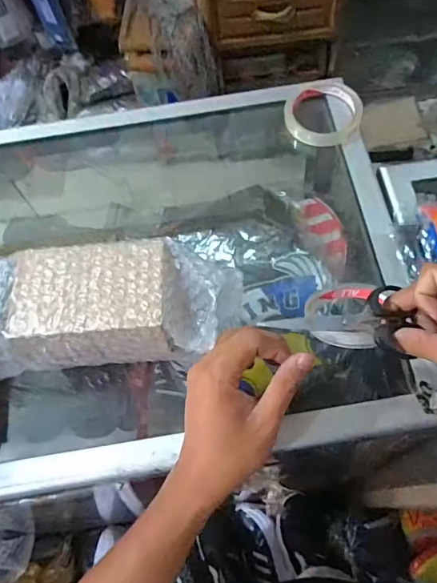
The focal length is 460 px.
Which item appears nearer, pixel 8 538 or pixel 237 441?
pixel 237 441

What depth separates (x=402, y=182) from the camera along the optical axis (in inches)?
20.66

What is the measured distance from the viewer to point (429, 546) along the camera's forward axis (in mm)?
853

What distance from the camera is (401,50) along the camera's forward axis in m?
1.718

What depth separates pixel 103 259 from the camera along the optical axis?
40.5 centimetres

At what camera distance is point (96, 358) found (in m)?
0.419

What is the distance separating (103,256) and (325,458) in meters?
0.767

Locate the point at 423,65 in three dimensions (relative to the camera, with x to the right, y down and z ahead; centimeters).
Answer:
(77.5, -85.2, 172.4)

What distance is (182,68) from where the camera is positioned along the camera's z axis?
4.712 feet

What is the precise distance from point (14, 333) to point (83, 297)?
61 mm

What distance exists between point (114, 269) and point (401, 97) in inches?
68.63

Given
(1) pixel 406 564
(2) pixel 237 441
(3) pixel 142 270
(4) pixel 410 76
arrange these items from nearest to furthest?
(2) pixel 237 441 → (3) pixel 142 270 → (1) pixel 406 564 → (4) pixel 410 76

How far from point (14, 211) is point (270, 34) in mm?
1083

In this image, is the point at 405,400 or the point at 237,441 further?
the point at 405,400

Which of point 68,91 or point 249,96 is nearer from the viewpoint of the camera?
point 249,96

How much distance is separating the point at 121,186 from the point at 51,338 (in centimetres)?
200.2

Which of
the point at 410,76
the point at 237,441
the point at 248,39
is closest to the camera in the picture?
the point at 237,441

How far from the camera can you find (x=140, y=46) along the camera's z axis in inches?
56.22

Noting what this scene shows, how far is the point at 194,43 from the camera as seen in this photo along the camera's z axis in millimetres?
1394

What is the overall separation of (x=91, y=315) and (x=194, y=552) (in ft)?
2.676

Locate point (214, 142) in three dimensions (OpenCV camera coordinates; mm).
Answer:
(-16, -681, 2153)

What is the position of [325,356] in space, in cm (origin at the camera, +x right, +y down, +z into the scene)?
(11.7, 7.1, 49.4)

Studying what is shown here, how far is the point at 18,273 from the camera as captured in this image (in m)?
0.407
